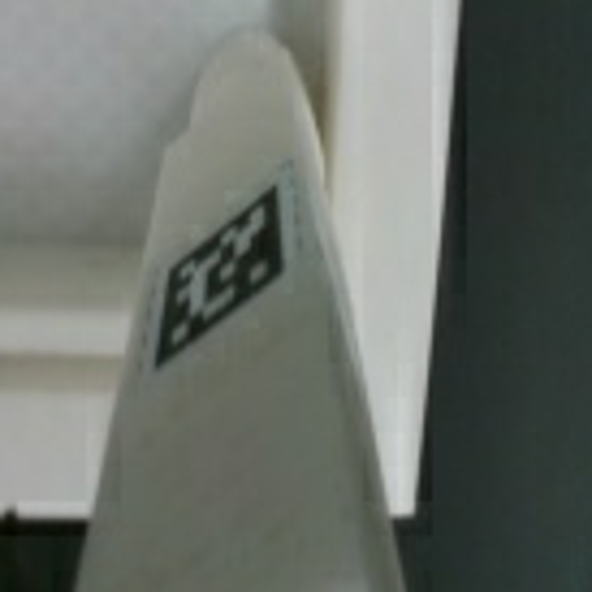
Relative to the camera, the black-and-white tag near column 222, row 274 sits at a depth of 4 inches.
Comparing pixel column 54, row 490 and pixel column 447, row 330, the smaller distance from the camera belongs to pixel column 54, row 490.
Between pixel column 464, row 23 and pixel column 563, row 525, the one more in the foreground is pixel column 464, row 23.
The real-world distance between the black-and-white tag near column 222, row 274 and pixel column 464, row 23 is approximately 4 inches.
